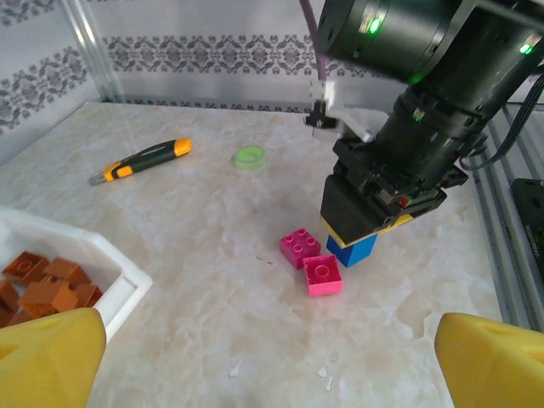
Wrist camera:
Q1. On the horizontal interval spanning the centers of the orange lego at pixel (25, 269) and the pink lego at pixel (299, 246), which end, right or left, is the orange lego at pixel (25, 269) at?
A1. Left

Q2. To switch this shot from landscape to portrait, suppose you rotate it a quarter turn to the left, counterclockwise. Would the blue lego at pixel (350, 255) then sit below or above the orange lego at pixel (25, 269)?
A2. Above

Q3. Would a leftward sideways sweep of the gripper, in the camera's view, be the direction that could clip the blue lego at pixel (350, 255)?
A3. No

